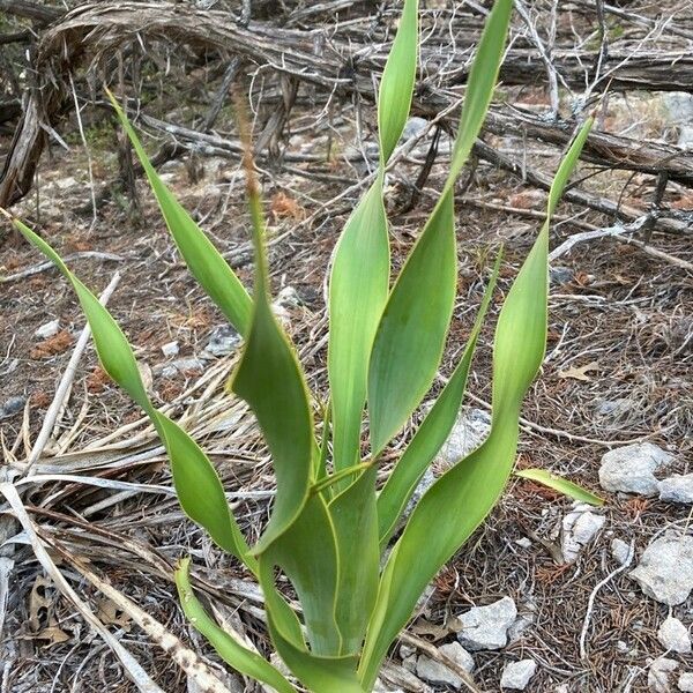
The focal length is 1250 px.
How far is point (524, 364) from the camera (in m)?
0.786
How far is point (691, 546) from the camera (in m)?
1.017
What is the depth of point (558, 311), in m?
1.349
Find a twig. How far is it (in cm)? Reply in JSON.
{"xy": [67, 382], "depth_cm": 111.6}
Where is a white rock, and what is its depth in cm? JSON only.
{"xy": [633, 468], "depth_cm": 109.1}
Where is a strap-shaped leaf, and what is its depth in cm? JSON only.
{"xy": [485, 462], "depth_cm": 81.5}
